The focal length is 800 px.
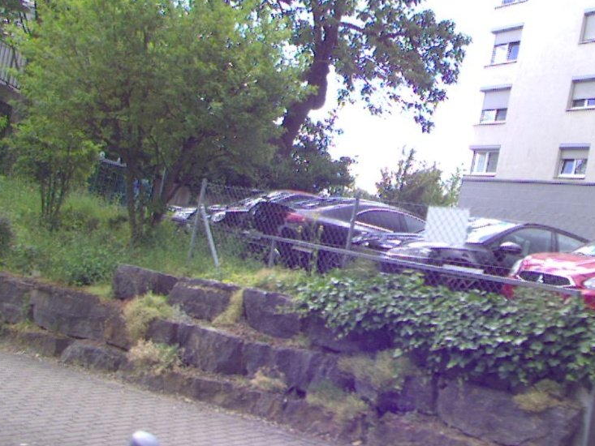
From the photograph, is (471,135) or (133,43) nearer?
(133,43)

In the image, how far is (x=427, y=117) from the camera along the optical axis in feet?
86.0

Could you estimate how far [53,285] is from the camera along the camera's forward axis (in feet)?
30.9

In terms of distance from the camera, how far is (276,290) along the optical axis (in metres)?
8.04

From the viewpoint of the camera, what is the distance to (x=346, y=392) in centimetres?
686

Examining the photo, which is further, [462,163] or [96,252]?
[462,163]

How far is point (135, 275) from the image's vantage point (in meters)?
8.81

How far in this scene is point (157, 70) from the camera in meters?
11.4

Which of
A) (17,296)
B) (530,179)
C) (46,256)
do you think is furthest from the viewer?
(530,179)

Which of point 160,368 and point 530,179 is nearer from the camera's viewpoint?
point 160,368

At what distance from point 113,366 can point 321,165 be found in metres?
17.0

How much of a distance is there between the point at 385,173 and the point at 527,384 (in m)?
35.0

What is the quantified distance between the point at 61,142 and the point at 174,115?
5.44 feet

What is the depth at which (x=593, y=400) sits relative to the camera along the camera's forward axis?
5.59m

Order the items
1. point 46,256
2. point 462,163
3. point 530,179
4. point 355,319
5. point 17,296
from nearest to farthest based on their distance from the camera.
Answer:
point 355,319 < point 17,296 < point 46,256 < point 530,179 < point 462,163

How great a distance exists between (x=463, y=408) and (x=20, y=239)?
308 inches

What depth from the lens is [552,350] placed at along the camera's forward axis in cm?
578

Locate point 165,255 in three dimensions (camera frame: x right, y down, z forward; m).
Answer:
(-1.53, 0.38, 9.59)

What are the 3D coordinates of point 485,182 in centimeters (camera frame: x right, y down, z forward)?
(863, -177, 3619)

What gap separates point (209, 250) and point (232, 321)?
10.7 ft

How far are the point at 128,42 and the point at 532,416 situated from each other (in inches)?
297

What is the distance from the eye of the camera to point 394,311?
659 centimetres

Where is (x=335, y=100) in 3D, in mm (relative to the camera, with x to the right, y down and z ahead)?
(1607, -4761, 32832)
